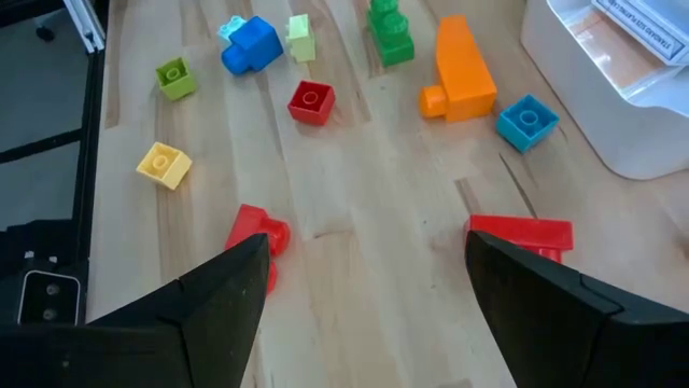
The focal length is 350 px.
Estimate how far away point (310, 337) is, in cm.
25.0
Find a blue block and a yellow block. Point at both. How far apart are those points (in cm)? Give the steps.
Blue block: at (255, 46), depth ~ 34.6 cm
Yellow block: at (165, 165), depth ~ 30.7 cm
Offset across the image ~ 13.9 cm
Depth offset = 34.6 - 30.7 = 3.9 cm
Distance = sqrt(offset across the image**2 + depth offset**2) = sqrt(13.9**2 + 3.9**2) = 14.4 cm
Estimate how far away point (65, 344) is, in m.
0.036
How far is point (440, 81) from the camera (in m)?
0.296
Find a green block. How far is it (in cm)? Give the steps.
Pixel: (388, 29)
Opposite edges: (372, 35), (409, 25)
Size in pixels = sqrt((409 - 372)**2 + (35 - 25)**2) = 38 px
Physical size ~ 3.7 cm
Distance = focal length * physical size / size in pixels = 350 * 3.7 / 38 = 34.1 cm
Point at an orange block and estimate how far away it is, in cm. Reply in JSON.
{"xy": [460, 67], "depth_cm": 29.2}
